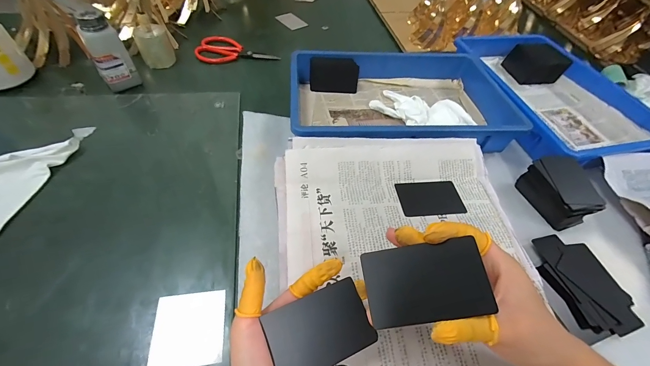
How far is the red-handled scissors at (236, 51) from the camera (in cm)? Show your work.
Opposite edges: (196, 58), (280, 58)
True span across the view ≈ 18.7 cm
Span in pixels = 280 - 196 = 84 px
Focal length ≈ 280 px
Depth = focal length · true span / span in pixels = 280 · 18.7 / 84 = 62.3 cm
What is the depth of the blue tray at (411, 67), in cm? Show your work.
Opposite edges: (289, 103), (531, 124)
True span across the view ≈ 44.6 cm
Span in pixels = √((531 - 289)² + (124 - 103)²) = 243 px
Depth = focal length · true span / span in pixels = 280 · 44.6 / 243 = 51.4 cm
